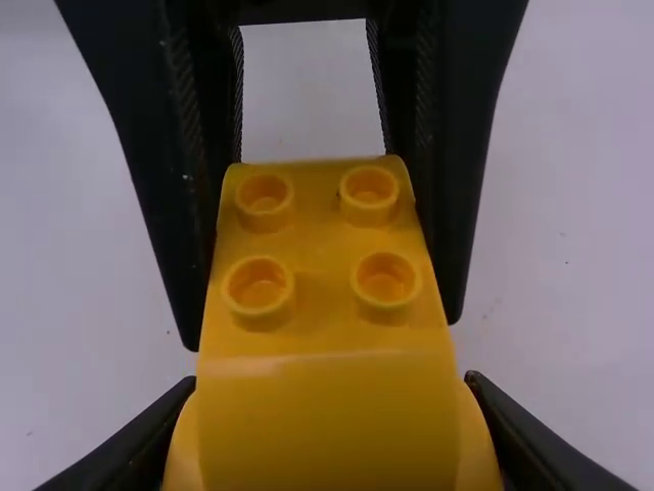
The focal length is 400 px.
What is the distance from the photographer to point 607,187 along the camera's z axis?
0.485ft

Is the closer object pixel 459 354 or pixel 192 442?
pixel 192 442

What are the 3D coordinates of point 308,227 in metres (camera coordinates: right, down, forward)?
(-0.003, -0.003, 0.061)

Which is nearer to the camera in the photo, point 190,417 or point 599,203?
point 190,417

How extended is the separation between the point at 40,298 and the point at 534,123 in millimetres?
198

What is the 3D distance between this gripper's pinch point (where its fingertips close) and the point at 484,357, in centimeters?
4.5

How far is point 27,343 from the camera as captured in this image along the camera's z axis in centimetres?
11.4

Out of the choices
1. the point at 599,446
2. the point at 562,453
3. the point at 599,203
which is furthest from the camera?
the point at 599,203

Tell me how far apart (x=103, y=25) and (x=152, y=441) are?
0.196 feet

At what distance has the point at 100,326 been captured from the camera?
0.384ft

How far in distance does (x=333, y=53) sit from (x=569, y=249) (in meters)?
0.152

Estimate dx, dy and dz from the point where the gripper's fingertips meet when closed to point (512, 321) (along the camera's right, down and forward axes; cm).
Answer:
(5.3, -1.4, 2.1)

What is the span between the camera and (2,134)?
0.174 metres

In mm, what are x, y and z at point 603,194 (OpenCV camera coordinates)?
(101, -20, 146)

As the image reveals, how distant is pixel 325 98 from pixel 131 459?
165 millimetres

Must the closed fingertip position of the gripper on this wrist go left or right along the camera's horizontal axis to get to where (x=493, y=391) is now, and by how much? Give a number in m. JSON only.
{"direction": "right", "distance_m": 0.031}

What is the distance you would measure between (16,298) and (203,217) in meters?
0.104

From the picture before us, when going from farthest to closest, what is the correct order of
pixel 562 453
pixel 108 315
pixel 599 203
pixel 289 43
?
pixel 289 43 > pixel 599 203 > pixel 108 315 > pixel 562 453

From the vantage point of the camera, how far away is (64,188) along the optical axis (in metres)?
0.153

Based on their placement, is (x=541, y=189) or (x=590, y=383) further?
(x=541, y=189)

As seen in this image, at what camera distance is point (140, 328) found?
11.7 cm

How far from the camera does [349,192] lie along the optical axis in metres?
0.063

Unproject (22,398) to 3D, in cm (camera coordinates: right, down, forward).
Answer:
(-8.1, 3.9, 10.5)

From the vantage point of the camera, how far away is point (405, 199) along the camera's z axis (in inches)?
2.60

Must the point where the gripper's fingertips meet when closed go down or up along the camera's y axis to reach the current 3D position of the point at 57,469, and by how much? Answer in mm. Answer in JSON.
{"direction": "down", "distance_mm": 17}

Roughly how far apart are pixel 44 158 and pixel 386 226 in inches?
6.54

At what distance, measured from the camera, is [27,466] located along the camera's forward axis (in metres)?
0.095
